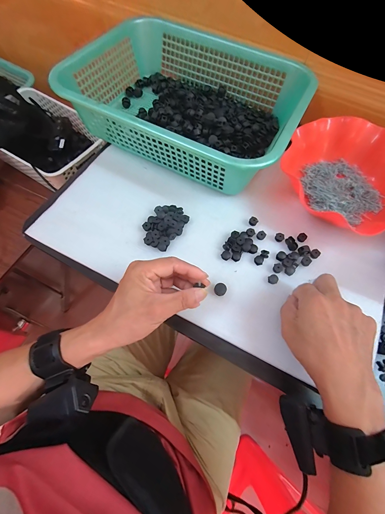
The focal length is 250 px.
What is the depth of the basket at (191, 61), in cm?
44.6
